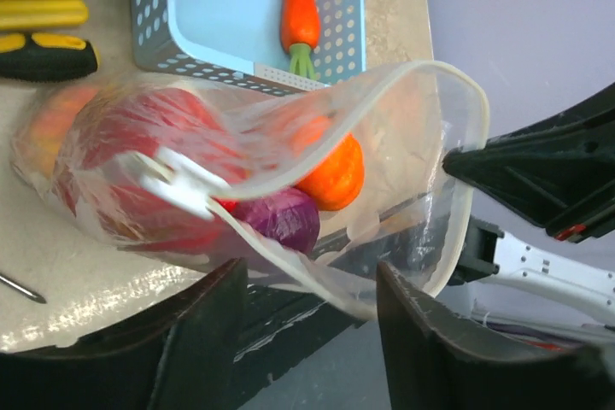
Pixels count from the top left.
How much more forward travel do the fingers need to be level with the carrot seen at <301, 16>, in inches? 13 inches along the approach axis.
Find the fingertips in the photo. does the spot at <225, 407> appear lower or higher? In the photo, the spot at <225, 407> appears lower than the fingertips.
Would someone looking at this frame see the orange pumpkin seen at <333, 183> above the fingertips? Yes.
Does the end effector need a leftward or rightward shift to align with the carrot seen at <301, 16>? Hmm, left.
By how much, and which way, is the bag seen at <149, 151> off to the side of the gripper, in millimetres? Something like 59 millimetres to the left.
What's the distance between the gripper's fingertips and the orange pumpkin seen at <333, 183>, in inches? I'd put it at 4 inches.
